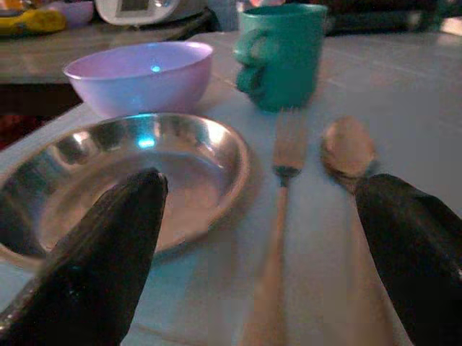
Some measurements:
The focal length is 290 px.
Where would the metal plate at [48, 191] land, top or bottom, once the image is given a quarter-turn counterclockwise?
Bottom.
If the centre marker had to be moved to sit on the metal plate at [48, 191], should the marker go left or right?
Left.
